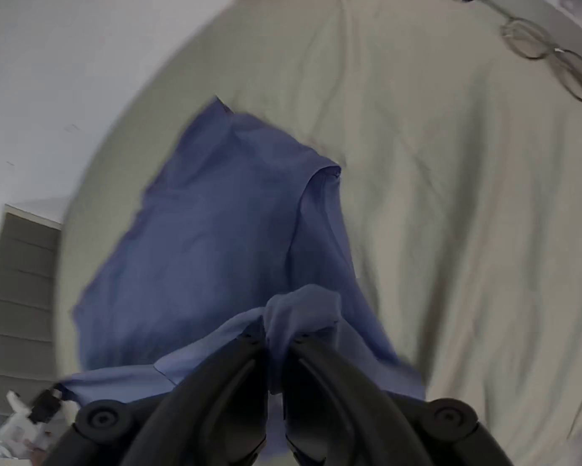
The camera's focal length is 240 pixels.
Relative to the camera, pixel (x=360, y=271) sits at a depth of 17.5 centimeters.
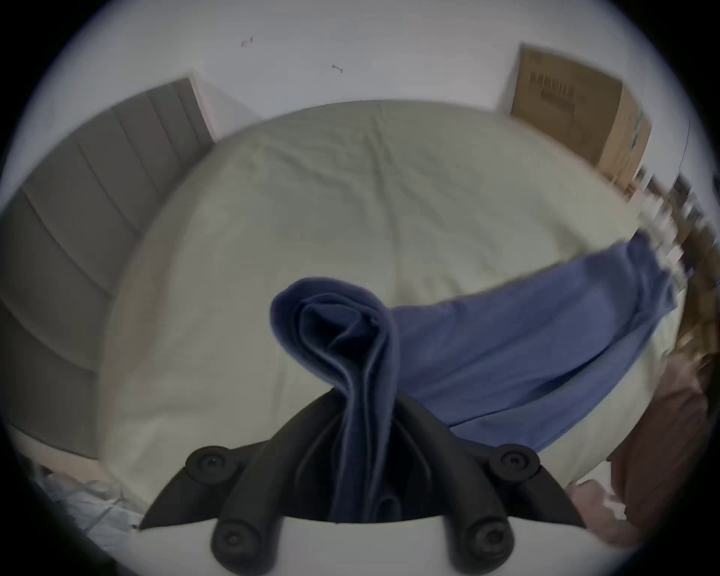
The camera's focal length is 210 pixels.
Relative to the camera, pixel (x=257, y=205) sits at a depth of 28.7 centimeters.
